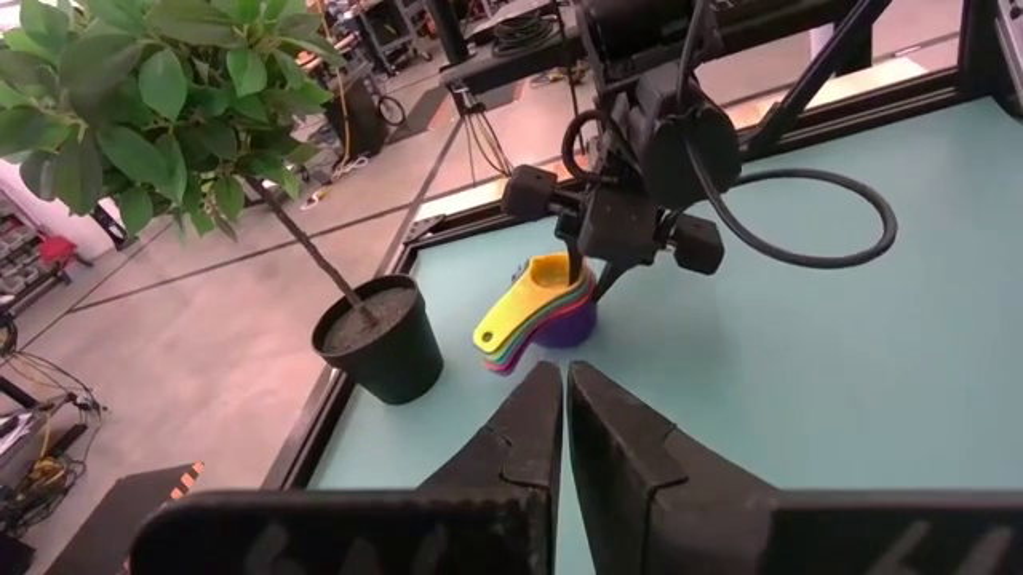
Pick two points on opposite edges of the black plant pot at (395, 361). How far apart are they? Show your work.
Physical size ≈ 9.4 cm
Edge pixels: (341, 369), (427, 320)
Apparent size = √((427 - 341)² + (369 - 320)²) = 99 px
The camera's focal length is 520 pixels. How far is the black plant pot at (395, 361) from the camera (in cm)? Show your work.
Depth = focal length × physical size / apparent size = 520 × 9.4 / 99 = 49.4 cm
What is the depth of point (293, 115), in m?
0.371
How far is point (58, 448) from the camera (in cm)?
259.4
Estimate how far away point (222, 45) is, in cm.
30.1
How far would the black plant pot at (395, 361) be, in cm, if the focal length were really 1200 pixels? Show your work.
Depth = focal length × physical size / apparent size = 1200 × 9.4 / 99 = 113.9 cm
